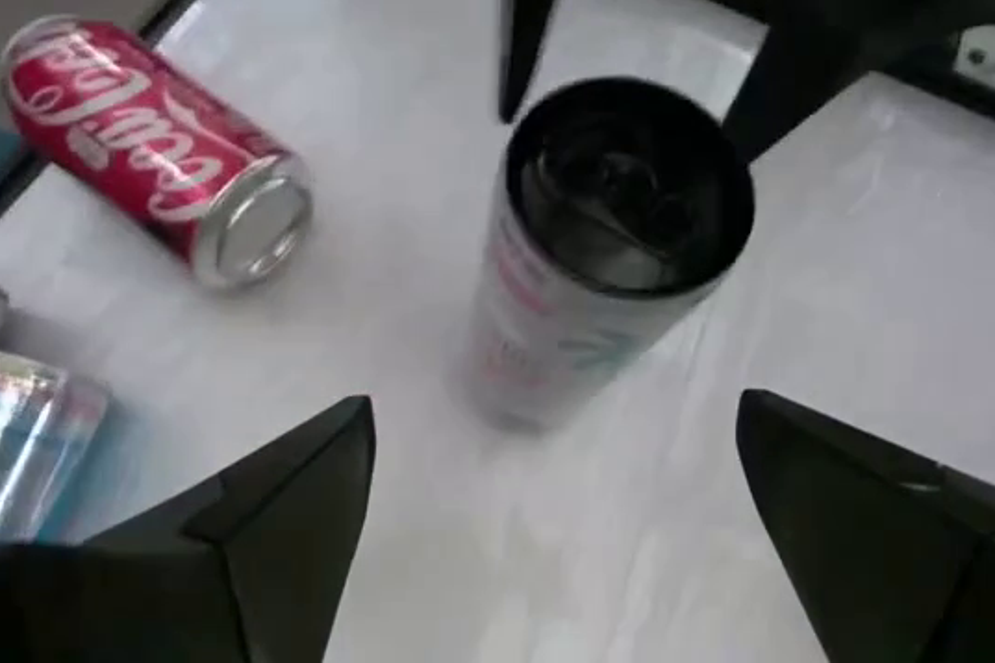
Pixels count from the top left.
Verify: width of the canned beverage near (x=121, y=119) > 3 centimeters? Yes
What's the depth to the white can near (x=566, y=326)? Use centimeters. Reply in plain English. Along the camera's viewing axis, the white can near (x=566, y=326) is 14.5 centimeters out.
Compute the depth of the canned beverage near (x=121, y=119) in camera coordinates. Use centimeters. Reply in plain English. From where the picture was taken, the canned beverage near (x=121, y=119) is about 22.9 centimeters away.
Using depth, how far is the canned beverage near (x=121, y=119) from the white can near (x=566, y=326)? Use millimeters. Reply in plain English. The vector from the canned beverage near (x=121, y=119) to the white can near (x=566, y=326) has a length of 199 millimeters.
